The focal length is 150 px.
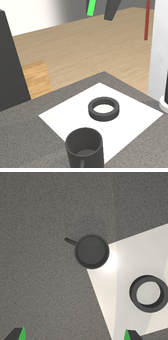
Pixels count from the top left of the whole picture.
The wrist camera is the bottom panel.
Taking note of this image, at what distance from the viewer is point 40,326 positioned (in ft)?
1.571

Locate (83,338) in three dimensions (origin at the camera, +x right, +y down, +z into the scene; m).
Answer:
(-0.002, 0.259, 0.478)

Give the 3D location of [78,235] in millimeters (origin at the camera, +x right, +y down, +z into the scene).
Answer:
(-16, -62, 454)

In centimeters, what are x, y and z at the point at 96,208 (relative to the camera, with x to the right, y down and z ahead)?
(3.6, -13.8, 44.7)

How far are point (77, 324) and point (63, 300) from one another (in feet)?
0.282

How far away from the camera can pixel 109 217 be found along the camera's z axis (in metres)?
0.448

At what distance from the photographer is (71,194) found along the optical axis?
446mm

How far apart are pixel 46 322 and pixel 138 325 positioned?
0.282 metres

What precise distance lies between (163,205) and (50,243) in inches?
13.55

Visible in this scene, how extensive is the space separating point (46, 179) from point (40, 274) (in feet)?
0.923

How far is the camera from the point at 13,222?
45.7 centimetres

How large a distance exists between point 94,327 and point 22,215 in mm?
405

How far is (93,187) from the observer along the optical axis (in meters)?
0.443

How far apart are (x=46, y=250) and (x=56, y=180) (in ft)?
0.688

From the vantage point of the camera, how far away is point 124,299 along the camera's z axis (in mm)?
463

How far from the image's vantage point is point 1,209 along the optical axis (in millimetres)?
455

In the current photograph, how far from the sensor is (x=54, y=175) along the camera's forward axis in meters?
0.443

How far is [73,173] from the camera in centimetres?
44.1
